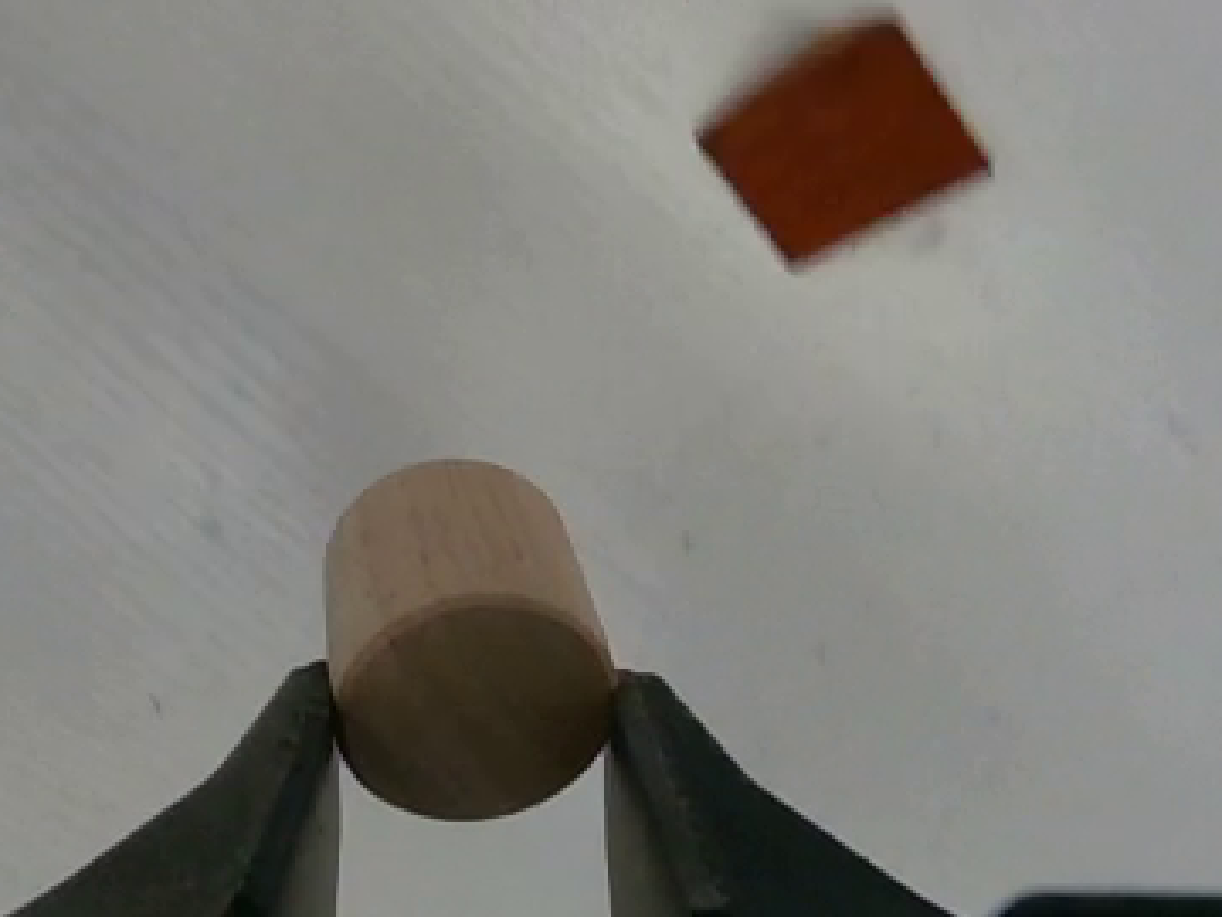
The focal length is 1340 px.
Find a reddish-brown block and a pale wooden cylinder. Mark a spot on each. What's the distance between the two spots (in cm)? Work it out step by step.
Reddish-brown block: at (846, 134), depth ~ 20.5 cm
Pale wooden cylinder: at (473, 636), depth ~ 12.9 cm
Difference across the image ~ 9.0 cm
Depth difference = 20.5 - 12.9 = 7.6 cm
Straight-line distance = sqrt(difference across the image**2 + depth difference**2) = sqrt(9.0**2 + 7.6**2) = 11.8 cm
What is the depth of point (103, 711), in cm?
24.0
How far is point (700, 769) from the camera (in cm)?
10.8
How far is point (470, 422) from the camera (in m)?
0.23
